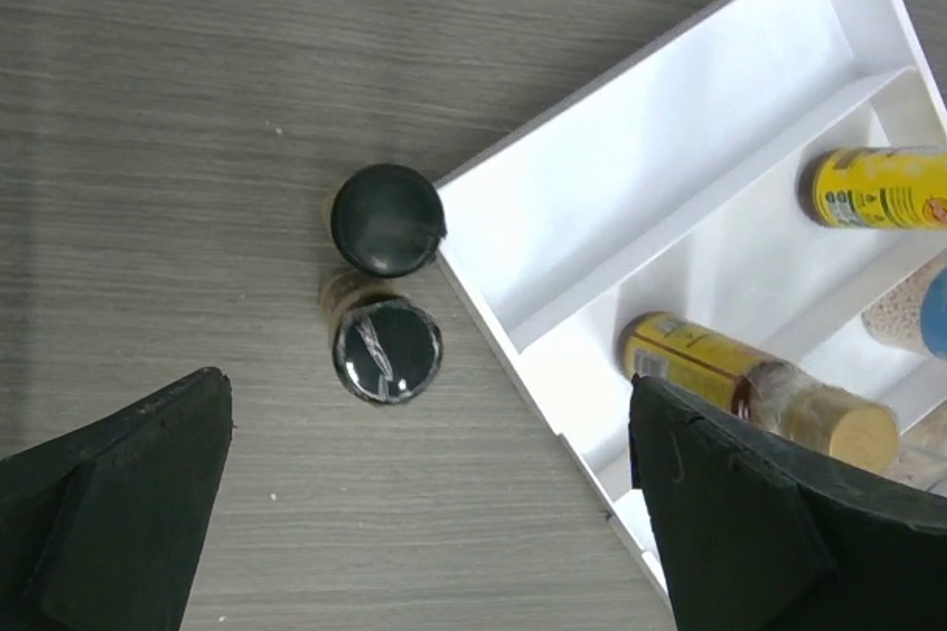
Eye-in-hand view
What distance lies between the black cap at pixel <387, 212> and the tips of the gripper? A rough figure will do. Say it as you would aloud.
Ten centimetres.
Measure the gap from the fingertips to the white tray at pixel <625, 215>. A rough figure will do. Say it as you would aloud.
Twenty-five centimetres.
